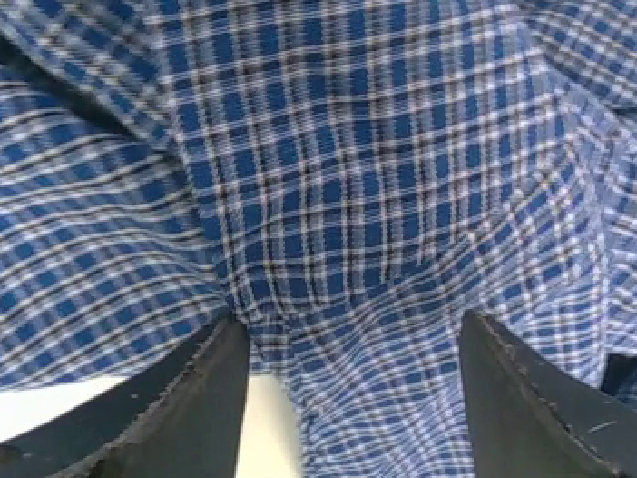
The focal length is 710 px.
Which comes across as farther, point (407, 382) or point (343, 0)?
point (407, 382)

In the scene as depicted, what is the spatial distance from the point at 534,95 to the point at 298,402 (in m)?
0.09

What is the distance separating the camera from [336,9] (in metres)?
0.12

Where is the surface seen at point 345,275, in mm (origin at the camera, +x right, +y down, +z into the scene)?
(6, 6, 136)

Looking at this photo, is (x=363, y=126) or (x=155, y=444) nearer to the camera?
(x=155, y=444)

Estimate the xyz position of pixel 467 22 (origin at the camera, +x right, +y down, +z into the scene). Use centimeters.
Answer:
(2.7, -3.9, 12.7)

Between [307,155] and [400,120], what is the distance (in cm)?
1.8

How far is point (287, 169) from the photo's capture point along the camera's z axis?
0.412 ft

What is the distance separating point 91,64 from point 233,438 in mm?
69

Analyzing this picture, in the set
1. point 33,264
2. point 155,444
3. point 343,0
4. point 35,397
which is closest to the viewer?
point 155,444

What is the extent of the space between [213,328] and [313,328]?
2.0cm

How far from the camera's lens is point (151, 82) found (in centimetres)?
12.7

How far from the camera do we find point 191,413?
0.10 meters

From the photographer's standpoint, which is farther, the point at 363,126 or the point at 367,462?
the point at 367,462

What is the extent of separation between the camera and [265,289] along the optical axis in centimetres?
13.4

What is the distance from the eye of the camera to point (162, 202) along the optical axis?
0.13 metres

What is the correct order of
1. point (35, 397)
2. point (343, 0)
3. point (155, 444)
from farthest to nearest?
point (35, 397), point (343, 0), point (155, 444)

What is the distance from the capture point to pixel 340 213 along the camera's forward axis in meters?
0.13

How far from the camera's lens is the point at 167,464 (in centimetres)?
9.0

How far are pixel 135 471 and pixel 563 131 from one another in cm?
10.5

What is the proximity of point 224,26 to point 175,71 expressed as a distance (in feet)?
0.04

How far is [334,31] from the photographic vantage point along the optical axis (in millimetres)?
120

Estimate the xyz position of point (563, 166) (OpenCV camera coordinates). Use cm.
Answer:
(5.0, -1.5, 14.5)
